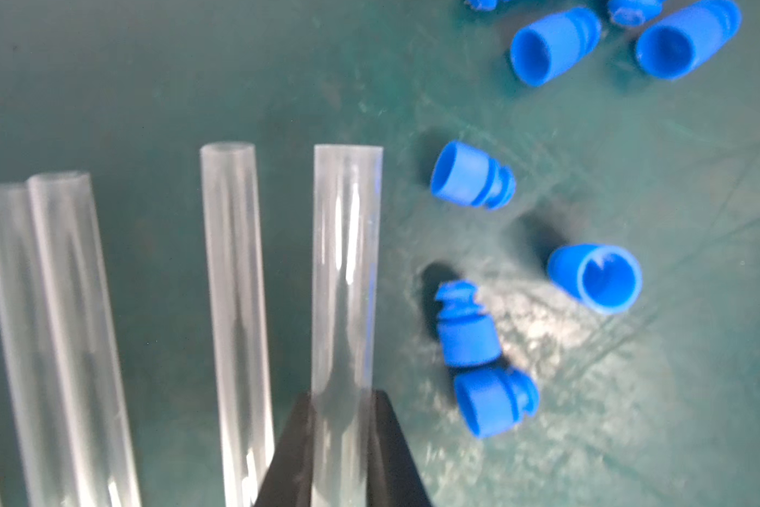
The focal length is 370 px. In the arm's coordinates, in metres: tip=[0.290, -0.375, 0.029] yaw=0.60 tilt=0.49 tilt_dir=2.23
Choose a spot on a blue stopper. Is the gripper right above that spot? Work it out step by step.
Blue stopper: at (676, 44)
Where the gripper would land: (340, 410)
Gap right in the image ≈ 0.089 m
Gap up in the image ≈ 0.092 m
Image right, in the arm's axes = (cos(yaw), sin(yaw)) = (cos(0.60), sin(0.60)) = (0.825, 0.565)
Image up, in the arm's axes = (-sin(yaw), cos(yaw)) = (-0.565, 0.825)
Move = gap right × image right + gap up × image up = 0.089 × (0.825, 0.565) + 0.092 × (-0.565, 0.825) = (0.021, 0.126) m
Target = tip + move = (0.290, -0.375) + (0.021, 0.126) = (0.311, -0.249) m
Length of the move = √(0.021² + 0.126²) = 0.128 m
Lined up (within 0.02 m)? 0.128 ≥ 0.02, so no
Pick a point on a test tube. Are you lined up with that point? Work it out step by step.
Test tube: at (345, 249)
Where the gripper would land: (340, 410)
Gap right in the image ≈ 0.002 m
Gap up in the image ≈ 0.041 m
Image right, in the arm's axes = (cos(yaw), sin(yaw)) = (cos(0.60), sin(0.60)) = (0.825, 0.565)
Image up, in the arm's axes = (-sin(yaw), cos(yaw)) = (-0.565, 0.825)
Move = gap right × image right + gap up × image up = 0.002 × (0.825, 0.565) + 0.041 × (-0.565, 0.825) = (-0.022, 0.035) m
Target = tip + move = (0.290, -0.375) + (-0.022, 0.035) = (0.268, -0.340) m
Length of the move = √((-0.022)² + 0.035²) = 0.041 m
Lined up (within 0.02 m)? 0.041 ≥ 0.02, so no
